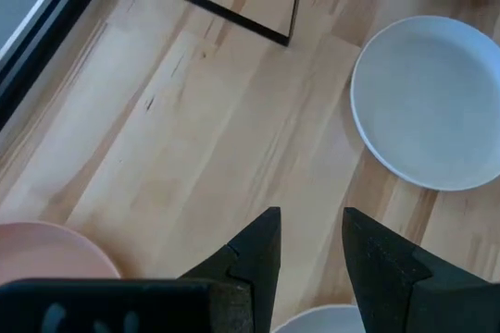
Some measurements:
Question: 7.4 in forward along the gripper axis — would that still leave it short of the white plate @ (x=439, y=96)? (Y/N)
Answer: Y

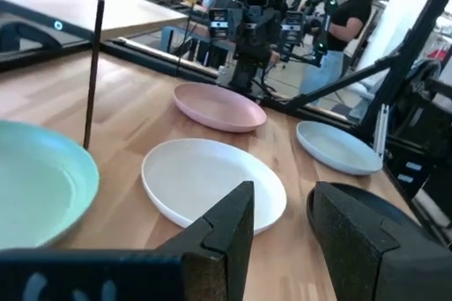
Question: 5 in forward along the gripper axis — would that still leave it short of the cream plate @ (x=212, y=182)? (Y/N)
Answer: Y

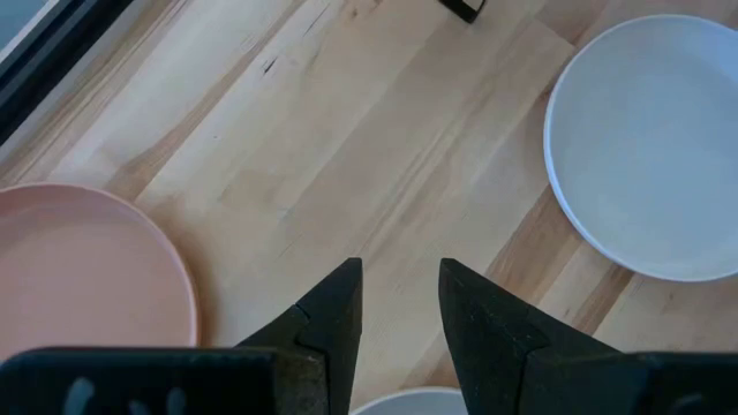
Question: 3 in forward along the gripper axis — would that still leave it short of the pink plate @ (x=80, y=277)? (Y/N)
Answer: Y

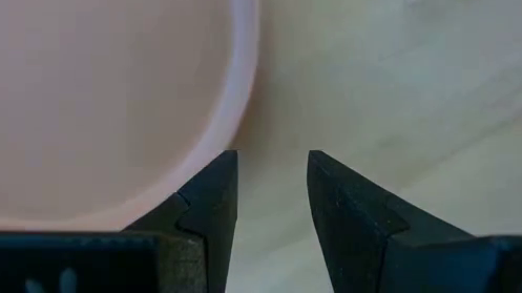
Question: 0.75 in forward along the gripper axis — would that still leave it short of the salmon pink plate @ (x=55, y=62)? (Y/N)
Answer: Y

